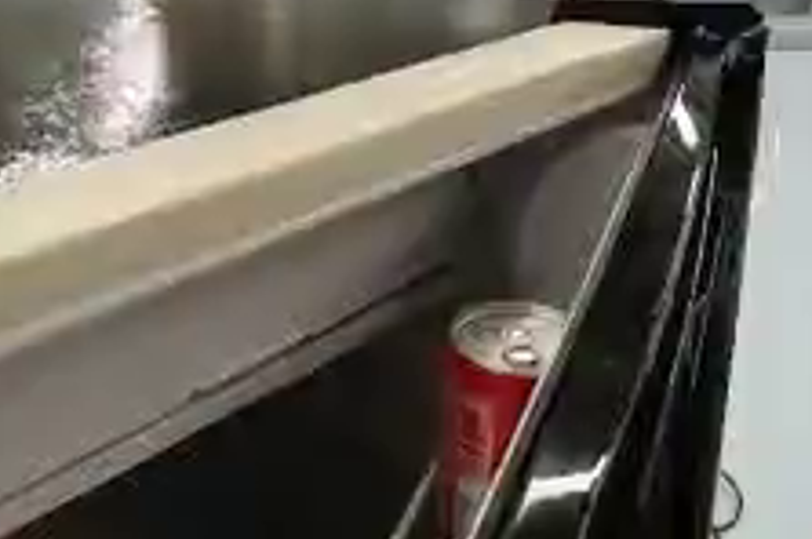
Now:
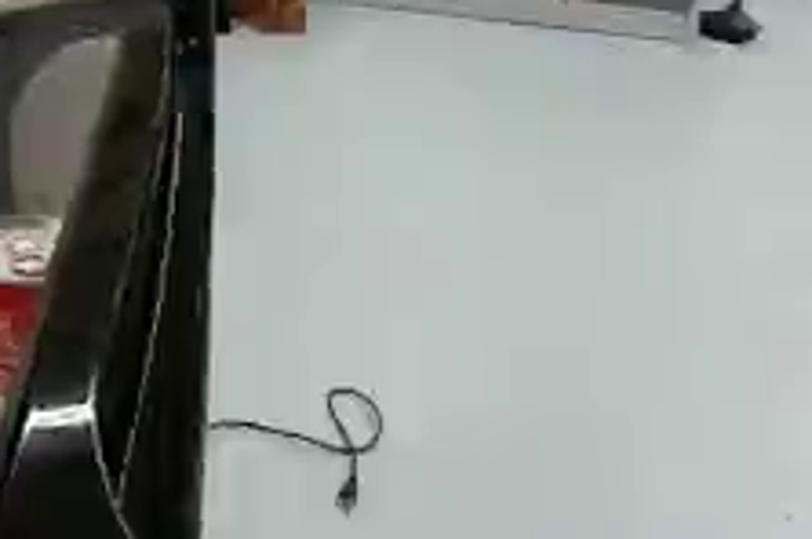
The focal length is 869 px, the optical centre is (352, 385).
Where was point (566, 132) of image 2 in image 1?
out of view
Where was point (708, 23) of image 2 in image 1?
out of view
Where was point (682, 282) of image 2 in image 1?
out of view
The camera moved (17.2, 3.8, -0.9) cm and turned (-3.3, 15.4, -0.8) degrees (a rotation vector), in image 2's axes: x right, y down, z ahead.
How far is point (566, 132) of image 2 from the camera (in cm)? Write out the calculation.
Same point in image 1: out of view, so can't triangulate
Estimated depth: about 280.3 cm
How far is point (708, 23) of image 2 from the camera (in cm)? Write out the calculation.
Same point in image 1: out of view, so can't triangulate
Estimated depth: about 416.6 cm
